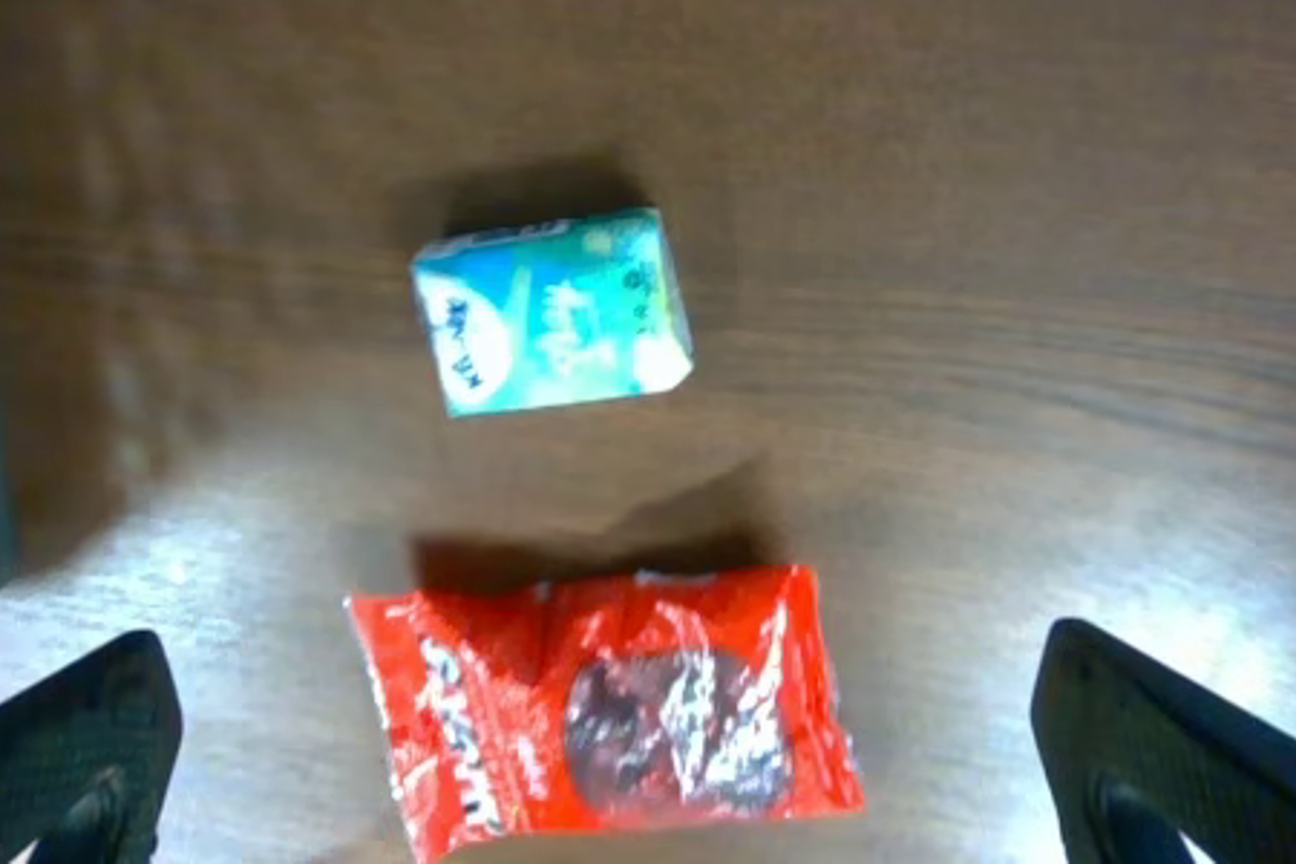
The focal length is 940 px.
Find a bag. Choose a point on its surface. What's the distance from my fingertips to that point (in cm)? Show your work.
Where the fingertips would meet: at (604, 678), depth ≈ 9.5 cm
Bag: at (606, 704), depth ≈ 30.9 cm
Ahead = object depth − fingertip depth = 30.9 − 9.5 = 21.4 cm
Right of the fingertips ≈ -0.2 cm
Down from the fingertips ≈ 8.4 cm
Total distance = √(ahead² + right² + down²) = √(21.4² + (-0.2)² + 8.4²) = 23.0 cm
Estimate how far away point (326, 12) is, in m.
0.28
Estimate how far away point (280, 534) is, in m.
0.35
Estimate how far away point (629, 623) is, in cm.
30.9
